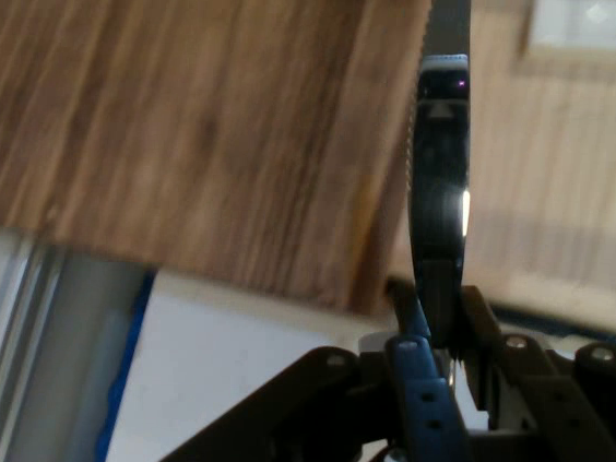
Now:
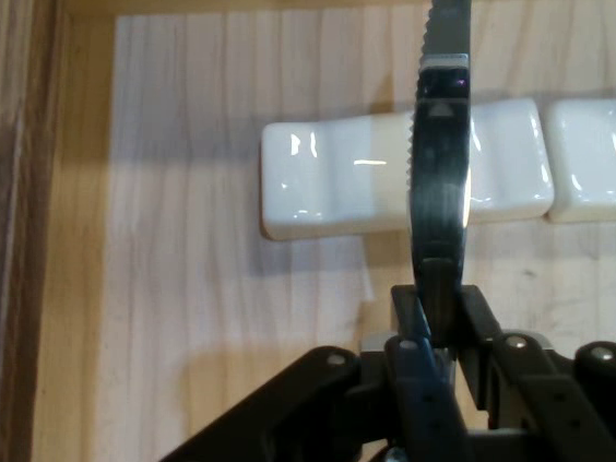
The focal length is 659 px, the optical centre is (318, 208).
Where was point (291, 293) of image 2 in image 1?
[527, 89]
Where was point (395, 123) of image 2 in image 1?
[611, 4]
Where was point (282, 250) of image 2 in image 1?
[527, 67]
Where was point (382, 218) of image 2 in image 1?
[592, 52]
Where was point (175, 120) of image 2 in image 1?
out of view
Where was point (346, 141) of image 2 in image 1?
[581, 8]
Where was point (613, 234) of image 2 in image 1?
out of view
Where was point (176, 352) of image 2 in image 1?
hidden
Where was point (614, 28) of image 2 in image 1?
out of view
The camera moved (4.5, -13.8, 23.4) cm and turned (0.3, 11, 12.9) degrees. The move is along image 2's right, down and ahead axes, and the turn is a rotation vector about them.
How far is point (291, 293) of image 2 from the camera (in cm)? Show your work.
Match in image 1: (527, 89)
Lens distortion: small
Without the rotation = (527, 89) rotated by (-0.3, -11, -12.9) degrees = (365, 69)
Parallax in y = 69 - 293 = -224 px
Pixels from centre = 69 - 208 = -139 px
Depth = (focal length · move down - pixels from centre · move ahead) / parallax = (659 · (-13.8) - (-139) · 23.4) / (-224) = (-9094.2 - (-3252.6)) / (-224) = -5841.6 / (-224) = 26.1 cm
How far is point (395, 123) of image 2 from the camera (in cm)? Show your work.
Match in image 1: (611, 4)
Lens distortion: small
Without the rotation = (611, 4) rotated by (-0.3, -11, -12.9) degrees = (422, -24)
Parallax in y = -24 - 123 = -147 px
Pixels from centre = -24 - 208 = -232 px
Depth = (focal length · move down - pixels from centre · move ahead) / parallax = (659 · (-13.8) - (-232) · 23.4) / (-147) = (-9094.2 - (-5428.8)) / (-147) = -3665.4 / (-147) = 24.9 cm
